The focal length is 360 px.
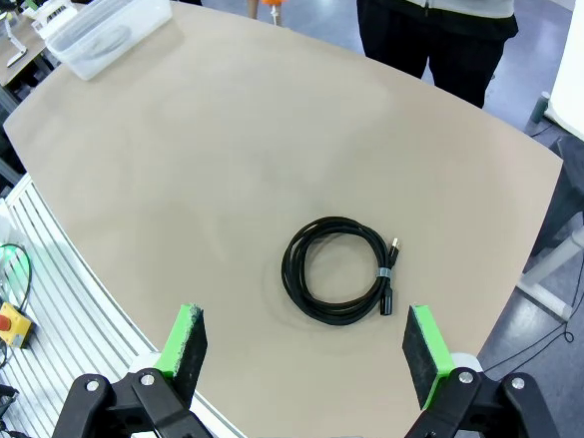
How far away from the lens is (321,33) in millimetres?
2086

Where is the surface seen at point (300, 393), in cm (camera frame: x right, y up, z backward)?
(1.0, -20.4, -38.9)

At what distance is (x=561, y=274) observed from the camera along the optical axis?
3.834 ft

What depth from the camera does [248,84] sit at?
0.636 m

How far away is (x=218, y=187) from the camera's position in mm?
540

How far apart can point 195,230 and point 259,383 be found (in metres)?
0.233

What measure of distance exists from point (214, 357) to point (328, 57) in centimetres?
55.4

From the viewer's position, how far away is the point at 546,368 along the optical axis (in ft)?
3.365

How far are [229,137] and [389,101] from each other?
274mm

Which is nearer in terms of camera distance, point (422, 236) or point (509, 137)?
point (422, 236)

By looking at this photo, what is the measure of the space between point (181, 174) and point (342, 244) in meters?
0.285

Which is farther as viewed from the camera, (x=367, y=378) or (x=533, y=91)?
(x=533, y=91)

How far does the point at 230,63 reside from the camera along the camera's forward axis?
0.677 metres

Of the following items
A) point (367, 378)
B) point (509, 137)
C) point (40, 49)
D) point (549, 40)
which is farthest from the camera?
point (549, 40)

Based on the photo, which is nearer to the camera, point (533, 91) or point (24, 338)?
point (24, 338)

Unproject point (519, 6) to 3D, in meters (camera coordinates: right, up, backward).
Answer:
(1.754, 1.653, -2.043)

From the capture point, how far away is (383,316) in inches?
16.38

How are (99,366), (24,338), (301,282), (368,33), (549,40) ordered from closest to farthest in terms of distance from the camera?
(301,282), (99,366), (24,338), (368,33), (549,40)

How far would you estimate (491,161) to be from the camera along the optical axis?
48.7cm

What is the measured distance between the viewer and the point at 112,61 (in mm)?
764

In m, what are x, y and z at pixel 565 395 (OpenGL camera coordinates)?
(1.030, -0.662, -0.956)

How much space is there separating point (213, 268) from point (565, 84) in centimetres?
75.1

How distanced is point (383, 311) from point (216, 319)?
0.210m
